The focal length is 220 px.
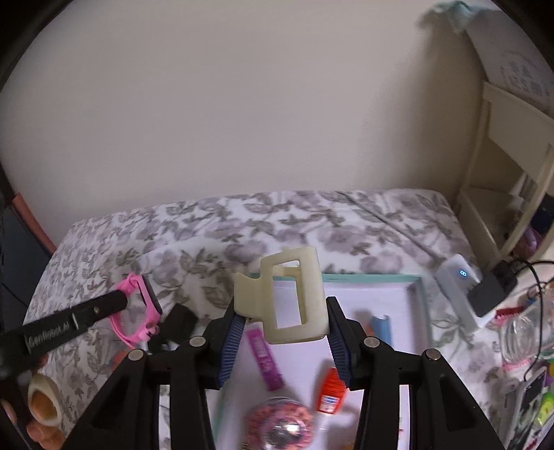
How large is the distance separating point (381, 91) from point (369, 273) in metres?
0.317

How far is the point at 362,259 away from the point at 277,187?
0.241 metres

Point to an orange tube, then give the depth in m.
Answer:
(330, 390), 0.163 m

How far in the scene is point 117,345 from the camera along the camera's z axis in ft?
0.797

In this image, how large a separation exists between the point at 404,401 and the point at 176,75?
24.43 inches

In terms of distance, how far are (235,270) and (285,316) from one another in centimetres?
11.0

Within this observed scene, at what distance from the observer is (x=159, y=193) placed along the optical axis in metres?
0.503

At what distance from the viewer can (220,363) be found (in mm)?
65

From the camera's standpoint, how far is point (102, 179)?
49.1cm

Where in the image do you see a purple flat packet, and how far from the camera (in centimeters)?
(266, 360), 20.5 centimeters

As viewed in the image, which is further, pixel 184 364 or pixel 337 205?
pixel 337 205

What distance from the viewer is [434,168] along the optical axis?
1.209 feet

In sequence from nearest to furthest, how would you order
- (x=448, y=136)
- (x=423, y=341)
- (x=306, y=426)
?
1. (x=306, y=426)
2. (x=423, y=341)
3. (x=448, y=136)

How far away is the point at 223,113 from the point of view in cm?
36.7

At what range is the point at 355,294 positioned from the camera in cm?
25.5

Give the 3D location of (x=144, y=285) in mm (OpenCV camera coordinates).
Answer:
(-113, 48, 152)

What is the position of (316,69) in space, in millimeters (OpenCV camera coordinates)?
(65, -271, 297)

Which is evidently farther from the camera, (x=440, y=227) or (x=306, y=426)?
(x=440, y=227)

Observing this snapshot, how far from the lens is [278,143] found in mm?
397
